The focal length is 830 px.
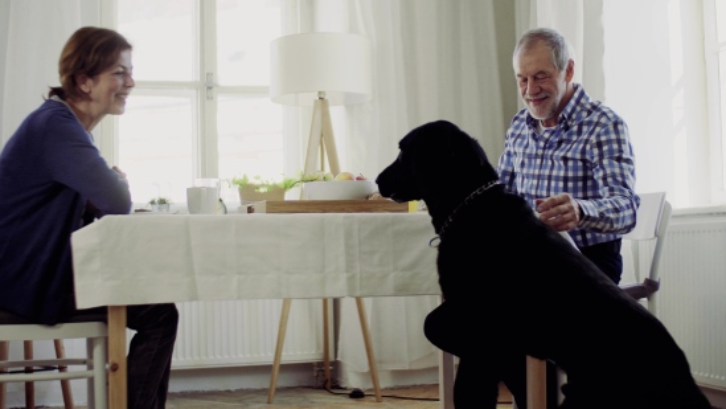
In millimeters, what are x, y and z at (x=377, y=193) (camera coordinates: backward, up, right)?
(-2096, 27, 37)

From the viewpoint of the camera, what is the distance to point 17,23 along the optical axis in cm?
334

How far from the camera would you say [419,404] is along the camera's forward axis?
333 cm

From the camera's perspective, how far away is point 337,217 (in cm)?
182

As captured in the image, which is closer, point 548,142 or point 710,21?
point 548,142

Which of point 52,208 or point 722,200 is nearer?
point 52,208

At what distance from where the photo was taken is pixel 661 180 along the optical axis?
336cm

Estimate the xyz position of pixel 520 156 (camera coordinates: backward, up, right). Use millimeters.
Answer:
(-2286, 132, 435)

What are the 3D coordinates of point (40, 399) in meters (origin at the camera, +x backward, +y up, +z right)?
(-3.33, -0.79, -1.31)

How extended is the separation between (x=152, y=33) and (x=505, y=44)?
1.70 meters

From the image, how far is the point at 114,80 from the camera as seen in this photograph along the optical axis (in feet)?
6.70

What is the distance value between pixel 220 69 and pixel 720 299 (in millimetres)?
2389

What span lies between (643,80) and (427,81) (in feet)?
3.14

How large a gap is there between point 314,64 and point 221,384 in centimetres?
150

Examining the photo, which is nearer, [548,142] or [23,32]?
[548,142]

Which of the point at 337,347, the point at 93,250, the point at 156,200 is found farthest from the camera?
the point at 337,347

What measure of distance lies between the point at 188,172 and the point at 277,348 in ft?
3.30

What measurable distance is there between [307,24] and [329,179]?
195 centimetres

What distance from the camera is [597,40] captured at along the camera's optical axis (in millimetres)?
3334

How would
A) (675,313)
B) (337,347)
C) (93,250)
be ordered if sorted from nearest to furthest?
1. (93,250)
2. (675,313)
3. (337,347)

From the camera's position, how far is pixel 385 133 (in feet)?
12.3

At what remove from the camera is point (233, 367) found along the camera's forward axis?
372cm

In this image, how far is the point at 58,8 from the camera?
338cm
